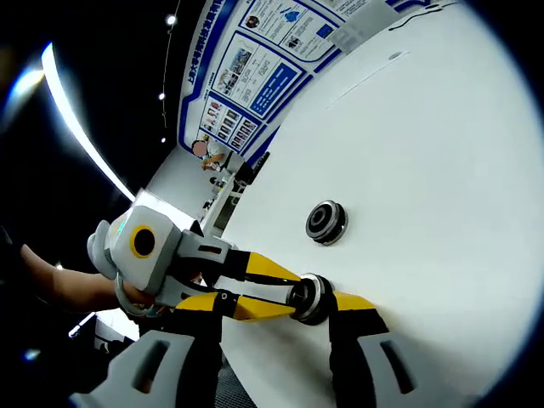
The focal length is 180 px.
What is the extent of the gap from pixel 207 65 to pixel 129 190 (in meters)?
2.889

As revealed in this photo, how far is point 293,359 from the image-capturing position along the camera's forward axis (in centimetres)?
11.6

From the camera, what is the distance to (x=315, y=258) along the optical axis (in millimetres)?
173

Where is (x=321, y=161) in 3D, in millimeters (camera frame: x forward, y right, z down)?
(274, 74, -79)

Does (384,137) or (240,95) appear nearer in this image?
(384,137)

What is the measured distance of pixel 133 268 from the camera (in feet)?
0.355

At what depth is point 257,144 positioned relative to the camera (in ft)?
10.420

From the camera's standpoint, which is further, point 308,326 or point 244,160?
point 244,160

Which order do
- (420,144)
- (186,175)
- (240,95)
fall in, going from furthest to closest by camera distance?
(186,175)
(240,95)
(420,144)

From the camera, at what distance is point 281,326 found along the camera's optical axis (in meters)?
0.154

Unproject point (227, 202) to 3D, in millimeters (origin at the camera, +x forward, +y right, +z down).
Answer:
(2240, -612, -99)

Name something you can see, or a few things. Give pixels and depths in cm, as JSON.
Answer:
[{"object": "wheel", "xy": [325, 222], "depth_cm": 15.9}]

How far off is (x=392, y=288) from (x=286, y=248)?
6.02 inches

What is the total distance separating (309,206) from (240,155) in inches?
144.69

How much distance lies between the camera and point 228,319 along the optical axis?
0.838 feet

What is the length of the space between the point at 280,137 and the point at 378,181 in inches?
25.57

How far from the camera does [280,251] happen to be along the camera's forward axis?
0.778 ft

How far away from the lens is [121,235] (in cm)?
10.9
